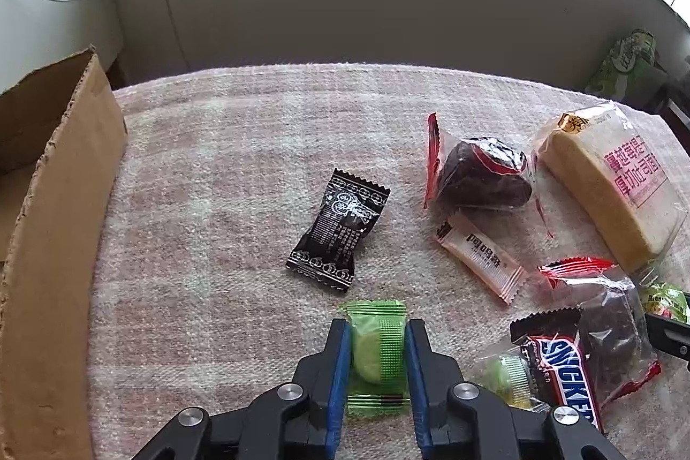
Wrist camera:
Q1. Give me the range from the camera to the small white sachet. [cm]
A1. Around 14.8 cm

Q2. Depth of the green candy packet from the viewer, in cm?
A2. Around 11.6 cm

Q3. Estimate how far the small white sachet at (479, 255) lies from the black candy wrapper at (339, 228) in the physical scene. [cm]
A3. Around 6.5 cm

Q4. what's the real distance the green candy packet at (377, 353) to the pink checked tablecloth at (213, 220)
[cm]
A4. Around 9.3 cm

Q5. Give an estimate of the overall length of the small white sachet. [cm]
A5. Around 4.8 cm

